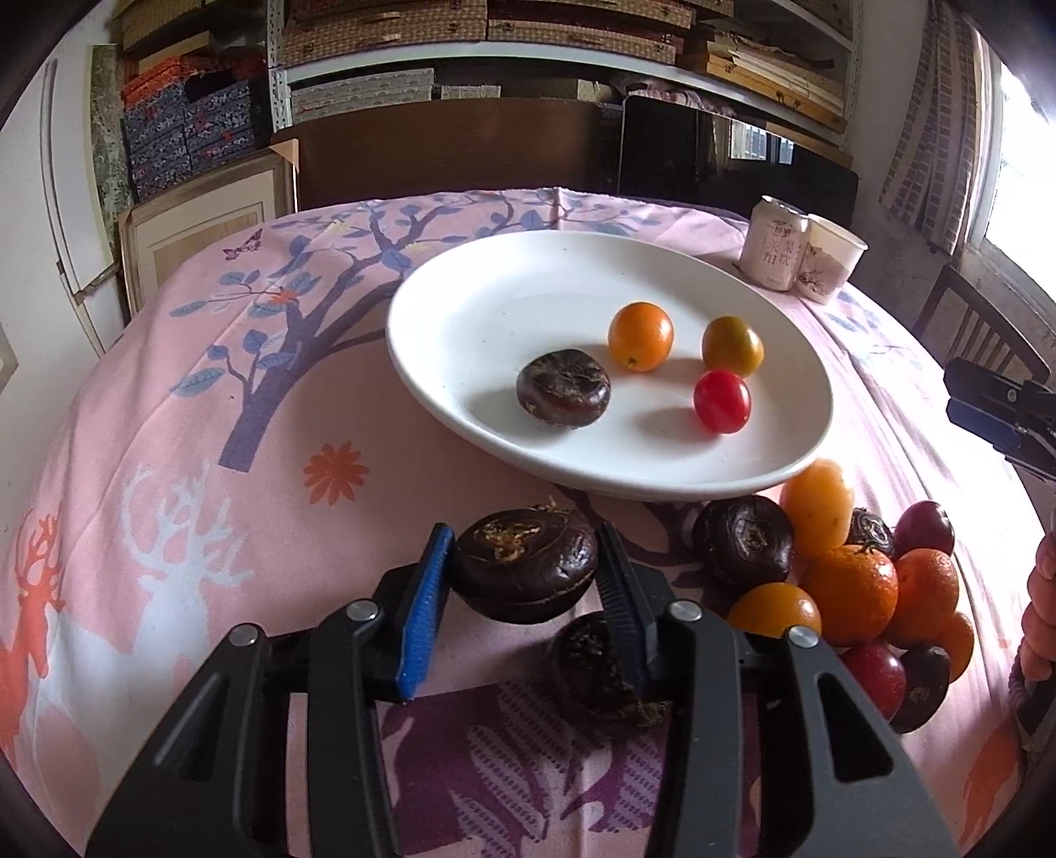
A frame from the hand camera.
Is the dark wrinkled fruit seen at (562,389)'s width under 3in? Yep.
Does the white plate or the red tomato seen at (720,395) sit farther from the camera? The white plate.
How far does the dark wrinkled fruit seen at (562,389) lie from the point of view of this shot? 6.5in.
